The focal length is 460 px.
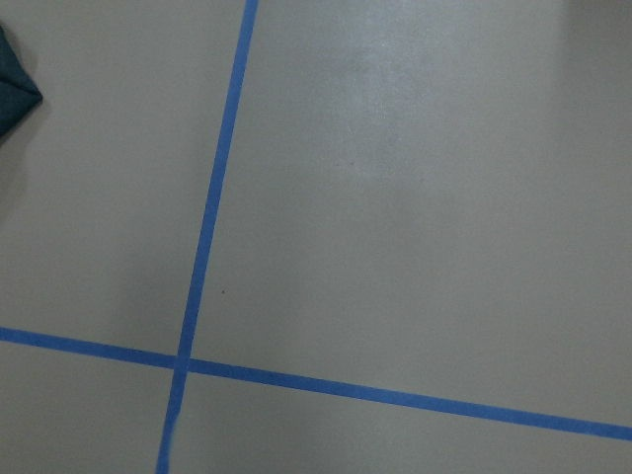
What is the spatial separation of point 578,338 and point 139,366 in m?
0.331

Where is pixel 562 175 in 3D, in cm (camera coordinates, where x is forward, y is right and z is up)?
(35.6, 19.1, 4.7)

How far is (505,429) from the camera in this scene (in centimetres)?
34.0

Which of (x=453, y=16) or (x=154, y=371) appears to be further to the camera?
(x=453, y=16)

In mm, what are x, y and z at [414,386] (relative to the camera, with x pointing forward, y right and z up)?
(341, 72, -113)

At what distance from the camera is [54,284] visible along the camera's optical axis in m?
0.345

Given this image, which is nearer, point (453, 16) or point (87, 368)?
point (87, 368)

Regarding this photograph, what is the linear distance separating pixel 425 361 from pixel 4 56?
0.396 m

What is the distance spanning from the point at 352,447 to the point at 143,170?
10.33 inches

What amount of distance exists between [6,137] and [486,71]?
0.381m

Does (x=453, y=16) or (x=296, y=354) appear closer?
(x=296, y=354)

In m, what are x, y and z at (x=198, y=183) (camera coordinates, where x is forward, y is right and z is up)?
(0.353, -0.091, 0.040)

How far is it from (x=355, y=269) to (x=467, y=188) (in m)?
0.107

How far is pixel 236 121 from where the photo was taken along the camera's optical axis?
1.173 feet

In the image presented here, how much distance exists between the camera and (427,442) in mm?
338

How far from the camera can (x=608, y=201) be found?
1.164 feet

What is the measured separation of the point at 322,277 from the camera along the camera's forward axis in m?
0.347

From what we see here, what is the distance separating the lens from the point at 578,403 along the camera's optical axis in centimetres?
34.1

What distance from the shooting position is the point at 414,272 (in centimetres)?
34.9

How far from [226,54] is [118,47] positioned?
0.087 m

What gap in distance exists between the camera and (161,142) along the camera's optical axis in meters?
0.355
